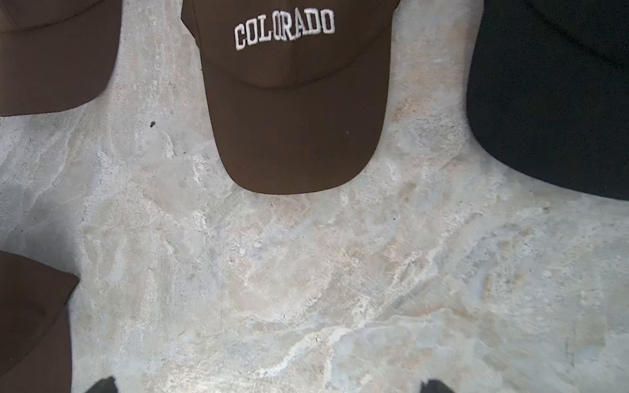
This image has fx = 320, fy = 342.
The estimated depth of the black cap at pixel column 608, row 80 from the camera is 24.5 centimeters.
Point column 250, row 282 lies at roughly 28.3 centimeters from the camera.
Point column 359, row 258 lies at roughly 27.8 centimeters from the camera.
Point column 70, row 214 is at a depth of 30.8 centimeters.
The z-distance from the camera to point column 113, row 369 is 28.3 centimeters.
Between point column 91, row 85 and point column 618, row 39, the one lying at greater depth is point column 91, row 85.
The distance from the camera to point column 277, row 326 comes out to 27.6 centimeters.
